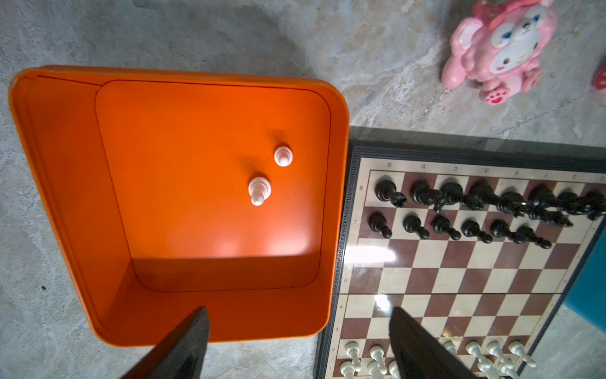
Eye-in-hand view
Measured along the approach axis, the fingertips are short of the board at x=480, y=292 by 103mm.
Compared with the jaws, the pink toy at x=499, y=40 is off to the right.
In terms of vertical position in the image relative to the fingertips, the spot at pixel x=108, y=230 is further up.
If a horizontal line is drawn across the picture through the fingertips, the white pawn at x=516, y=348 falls below it.
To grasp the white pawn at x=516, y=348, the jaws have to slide right.
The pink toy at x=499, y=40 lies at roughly 138mm from the camera.
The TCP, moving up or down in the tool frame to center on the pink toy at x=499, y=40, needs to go 110mm up.
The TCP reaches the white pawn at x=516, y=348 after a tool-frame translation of 275mm right, 191mm down and 92mm forward.
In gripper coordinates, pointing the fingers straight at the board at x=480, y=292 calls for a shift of 207mm right and 111mm down.
